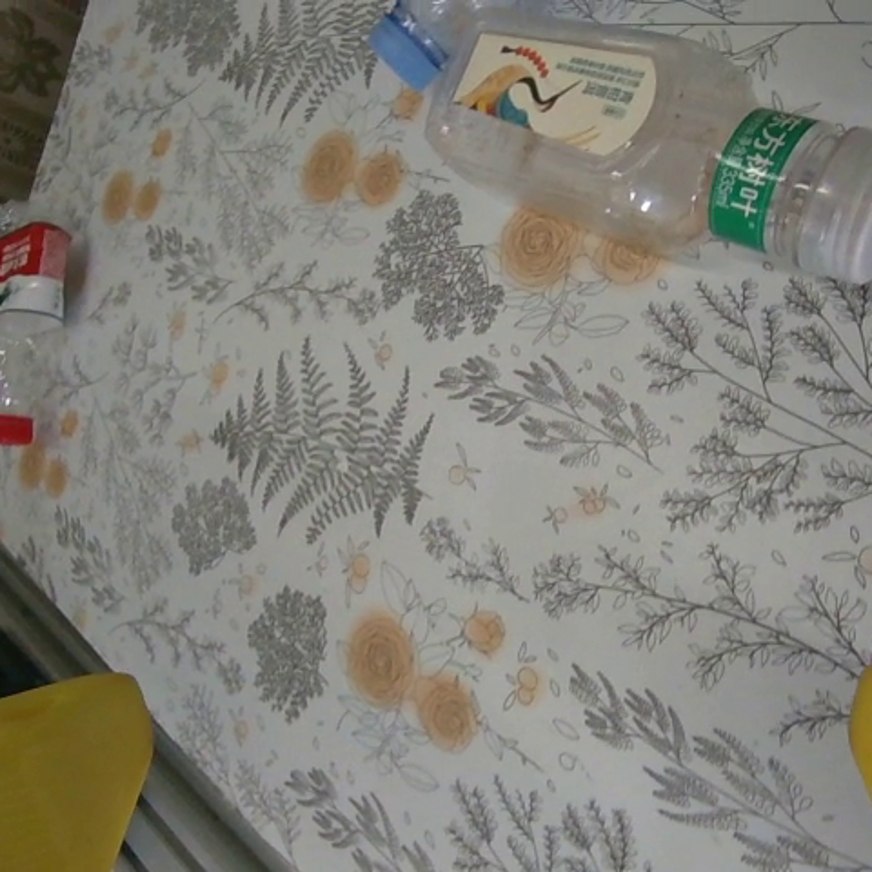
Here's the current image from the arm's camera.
**gripper aperture needed for the white label located at (585, 99) in mm?**
about 32 mm

**Give the depth of the bottle located at (625, 131) relative to the camera. (Unit: mm)**
about 213 mm

**the depth at the white label located at (585, 99) in mm?**
about 222 mm

